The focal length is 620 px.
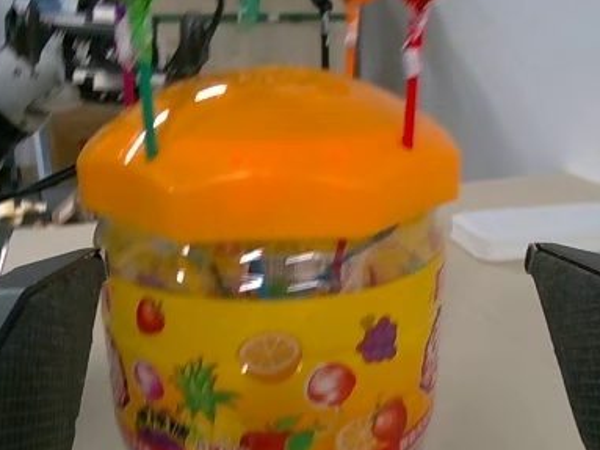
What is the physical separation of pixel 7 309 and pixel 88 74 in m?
0.33

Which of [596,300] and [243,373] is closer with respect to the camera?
[596,300]

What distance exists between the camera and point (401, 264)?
20.3cm

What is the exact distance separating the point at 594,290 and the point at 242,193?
10.8cm

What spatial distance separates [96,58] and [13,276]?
308 millimetres

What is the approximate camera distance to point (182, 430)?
8.25 inches

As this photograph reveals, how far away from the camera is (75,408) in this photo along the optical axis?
0.09m

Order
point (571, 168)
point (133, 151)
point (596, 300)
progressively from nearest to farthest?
1. point (596, 300)
2. point (133, 151)
3. point (571, 168)

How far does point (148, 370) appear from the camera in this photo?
20.8 cm

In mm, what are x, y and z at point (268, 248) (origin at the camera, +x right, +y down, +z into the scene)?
(-9, 7, 185)

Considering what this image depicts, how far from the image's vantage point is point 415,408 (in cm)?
23.2

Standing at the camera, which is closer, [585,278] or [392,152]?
[585,278]

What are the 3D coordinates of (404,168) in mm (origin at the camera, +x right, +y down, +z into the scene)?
(32, -17, 189)

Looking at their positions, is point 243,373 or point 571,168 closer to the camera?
point 243,373

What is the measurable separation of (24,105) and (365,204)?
315 millimetres

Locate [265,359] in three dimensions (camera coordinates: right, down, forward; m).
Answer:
(-0.011, 0.042, 0.194)

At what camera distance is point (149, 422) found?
21.6cm

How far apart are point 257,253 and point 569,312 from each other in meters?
0.11

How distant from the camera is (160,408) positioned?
210mm

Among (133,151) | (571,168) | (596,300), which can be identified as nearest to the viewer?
(596,300)

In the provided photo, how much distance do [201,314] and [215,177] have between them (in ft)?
0.14

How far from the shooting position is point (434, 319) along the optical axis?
0.757ft

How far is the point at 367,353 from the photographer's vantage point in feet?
0.67
